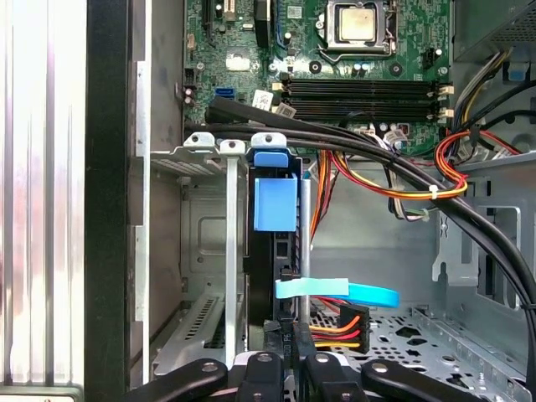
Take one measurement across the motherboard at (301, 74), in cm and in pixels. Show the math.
True size ≈ 24.2 cm
Opposite edges: (184, 73), (448, 77)
Size in the image = √((448 − 184)² + (77 − 73)²) = 264 px
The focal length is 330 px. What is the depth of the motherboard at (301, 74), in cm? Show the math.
Distance = focal length × true size ÷ size in the image = 330 × 24.2 ÷ 264 = 30.2 cm
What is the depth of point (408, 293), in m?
0.320
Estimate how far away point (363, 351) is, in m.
0.174
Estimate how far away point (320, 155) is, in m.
0.246
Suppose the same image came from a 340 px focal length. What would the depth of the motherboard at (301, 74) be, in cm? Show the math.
Distance = focal length × true size ÷ size in the image = 340 × 24.2 ÷ 264 = 31.2 cm
